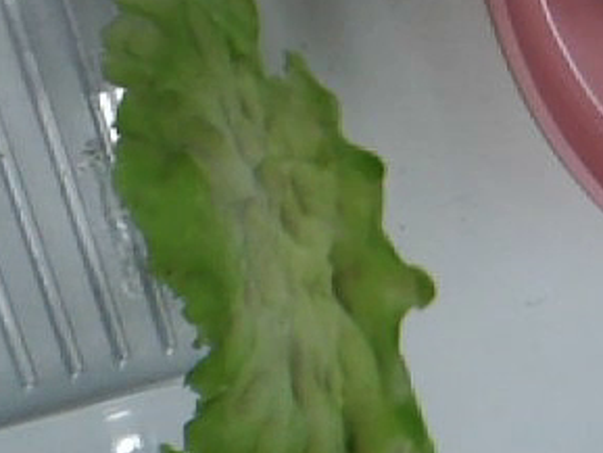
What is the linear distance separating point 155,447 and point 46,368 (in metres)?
0.033

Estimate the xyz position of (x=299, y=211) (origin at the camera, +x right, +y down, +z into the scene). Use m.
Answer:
(0.000, -0.002, 0.161)

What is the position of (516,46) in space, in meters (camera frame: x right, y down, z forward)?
(0.044, -0.036, 0.205)

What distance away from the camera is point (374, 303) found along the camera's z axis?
15.6 cm

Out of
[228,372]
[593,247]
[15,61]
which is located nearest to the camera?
[228,372]

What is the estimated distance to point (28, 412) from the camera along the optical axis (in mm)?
255

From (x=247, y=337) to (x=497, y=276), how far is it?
0.365ft

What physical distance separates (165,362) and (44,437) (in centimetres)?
3.4

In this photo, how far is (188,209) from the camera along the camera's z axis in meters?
0.162

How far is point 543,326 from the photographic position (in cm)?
25.4

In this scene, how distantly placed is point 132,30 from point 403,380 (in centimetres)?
8.5

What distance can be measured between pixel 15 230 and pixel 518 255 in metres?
0.117

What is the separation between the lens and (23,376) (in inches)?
9.89

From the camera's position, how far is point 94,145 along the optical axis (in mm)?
233

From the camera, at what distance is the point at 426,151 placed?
0.238 m

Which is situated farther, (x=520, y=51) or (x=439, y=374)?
(x=439, y=374)

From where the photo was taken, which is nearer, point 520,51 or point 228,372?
point 228,372

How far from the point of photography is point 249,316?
0.154 m

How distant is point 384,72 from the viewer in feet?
0.758

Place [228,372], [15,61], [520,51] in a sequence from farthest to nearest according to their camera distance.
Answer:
1. [15,61]
2. [520,51]
3. [228,372]

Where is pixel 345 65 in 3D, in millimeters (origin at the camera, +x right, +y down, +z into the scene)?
(10, -36, 230)

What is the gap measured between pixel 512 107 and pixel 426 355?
0.065 meters
